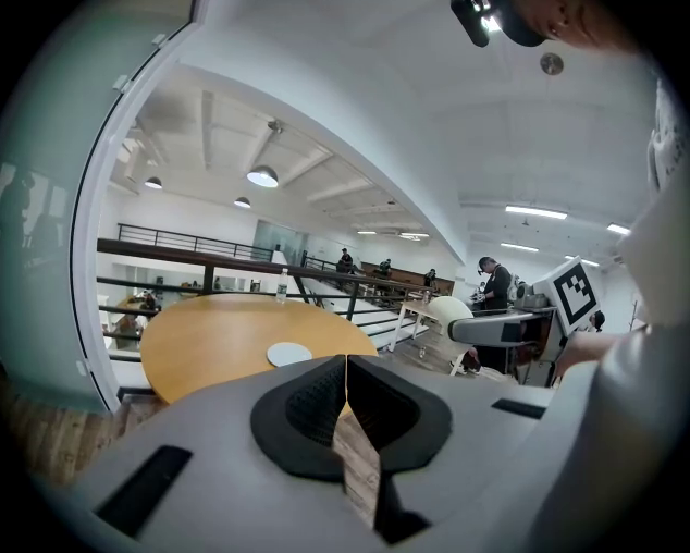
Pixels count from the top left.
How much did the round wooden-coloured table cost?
I can't tell the table's price from a photo.
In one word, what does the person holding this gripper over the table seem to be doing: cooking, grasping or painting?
Grasping
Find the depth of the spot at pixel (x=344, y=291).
5.83 metres
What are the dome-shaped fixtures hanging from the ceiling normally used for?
Lighting the room
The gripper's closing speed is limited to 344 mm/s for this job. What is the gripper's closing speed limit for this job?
The gripper's closing speed limit is 344 mm/s.
